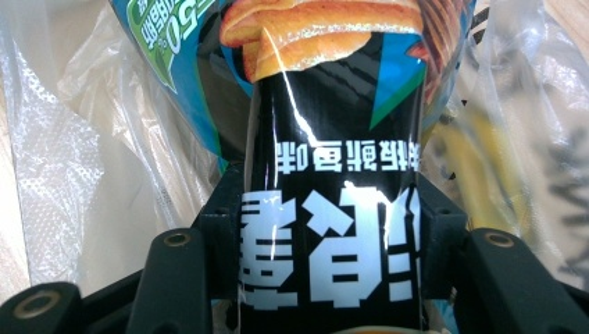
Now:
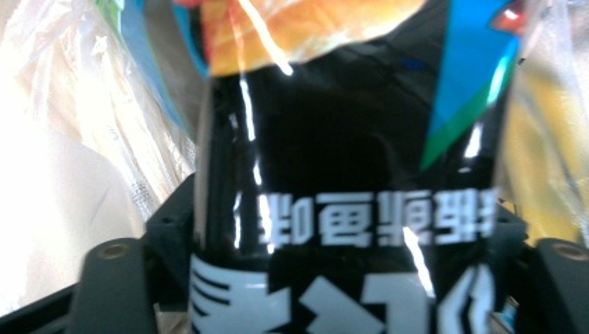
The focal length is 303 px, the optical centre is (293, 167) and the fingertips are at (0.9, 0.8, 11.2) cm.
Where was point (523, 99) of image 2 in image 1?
[467, 132]
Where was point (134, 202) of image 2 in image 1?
[159, 203]
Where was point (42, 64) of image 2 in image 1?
[88, 94]
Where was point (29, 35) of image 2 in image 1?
[85, 70]
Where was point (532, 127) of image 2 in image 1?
[475, 154]
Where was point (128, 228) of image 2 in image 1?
[152, 225]
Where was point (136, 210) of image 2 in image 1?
[161, 211]
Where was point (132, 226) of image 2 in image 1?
[156, 223]
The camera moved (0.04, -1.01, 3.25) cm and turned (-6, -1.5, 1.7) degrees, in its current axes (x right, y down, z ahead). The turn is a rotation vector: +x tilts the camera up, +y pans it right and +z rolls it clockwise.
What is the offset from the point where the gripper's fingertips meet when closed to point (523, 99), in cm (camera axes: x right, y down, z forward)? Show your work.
Match in image 1: (467, 132)
Lens distortion: small
Corrected for the turn = (467, 132) rotated by (6, 1.5, -1.7) degrees = (480, 93)
Parallax in x = 480 - 523 = -43 px
Pixels from centre = 480 - 293 = 187 px
Depth = (focal length * move right - pixels from centre * move ahead) / parallax = (303 * 0.04 - 187 * 3.25) / (-43) = (12.12 - 607.75) / (-43) = -595.63 / (-43) = 13.9 cm
Right of the camera ≈ 10.7 cm
Down from the camera ≈ -3.2 cm
From the fingertips = (right, down, depth) - fingertips = (10.7, -3.2, 13.9) - (0.9, 0.8, 11.2) = (9.8, -4.0, 2.7) cm
Between the fingers? no
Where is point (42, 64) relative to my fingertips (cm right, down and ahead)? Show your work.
Match in image 1: (88, 94)
Lens distortion: small
Corrected for the turn = (88, 94) rotated by (6, 1.5, -1.7) degrees = (91, 67)
Parallax in x = 91 - 42 = 49 px
Pixels from centre = 91 - 293 = -202 px
Depth = (focal length * move right - pixels from centre * move ahead) / parallax = (303 * 0.04 - (-202) * 3.25) / 49 = (12.12 - (-656.5)) / 49 = 668.62 / 49 = 13.6 cm
Right of the camera ≈ -11.4 cm
Down from the camera ≈ -4.7 cm
From the fingertips = (right, down, depth) - fingertips = (-11.4, -4.7, 13.6) - (0.9, 0.8, 11.2) = (-12.3, -5.5, 2.4) cm
Between the fingers? no
